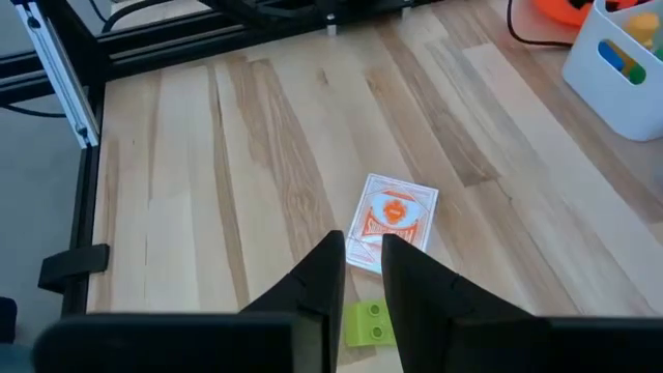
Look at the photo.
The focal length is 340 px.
| left or right the card | right |
| end effector to the card axial | 18.4 centimetres |
